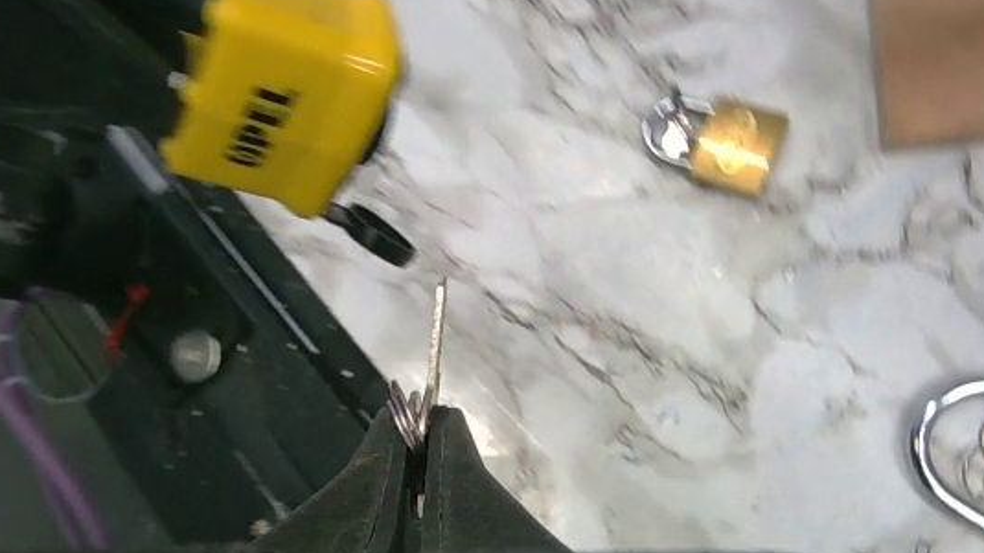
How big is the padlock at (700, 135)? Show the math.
Physical size ≈ 6.1 cm
Opposite edges: (645, 118), (775, 158)
Size in the image = √((775 − 645)² + (158 − 118)²) = 136 px
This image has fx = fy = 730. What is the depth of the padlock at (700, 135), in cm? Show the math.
Distance = focal length × physical size / size in the image = 730 × 6.1 / 136 = 32.7 cm
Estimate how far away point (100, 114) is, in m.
0.14
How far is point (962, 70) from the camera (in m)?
0.28
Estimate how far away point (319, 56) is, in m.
0.13
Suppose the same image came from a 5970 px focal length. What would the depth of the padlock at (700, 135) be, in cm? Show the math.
Distance = focal length × physical size / size in the image = 5970 × 6.1 / 136 = 267.8 cm
